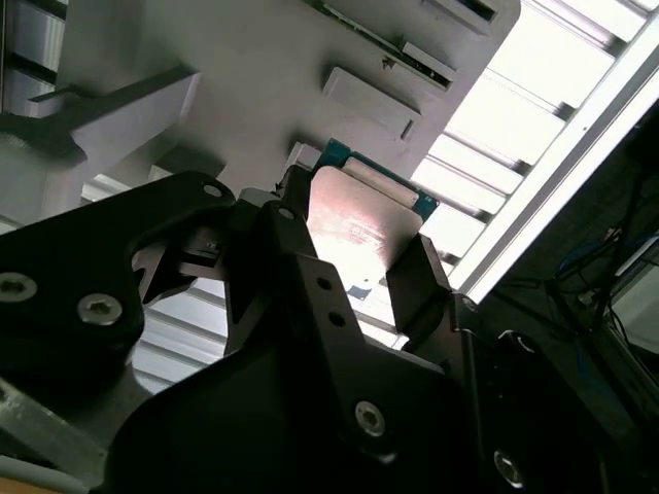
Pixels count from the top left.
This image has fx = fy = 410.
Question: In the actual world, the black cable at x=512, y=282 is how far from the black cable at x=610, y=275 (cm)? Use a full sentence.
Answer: The distance of the black cable at x=512, y=282 from the black cable at x=610, y=275 is about 29.4 centimeters.

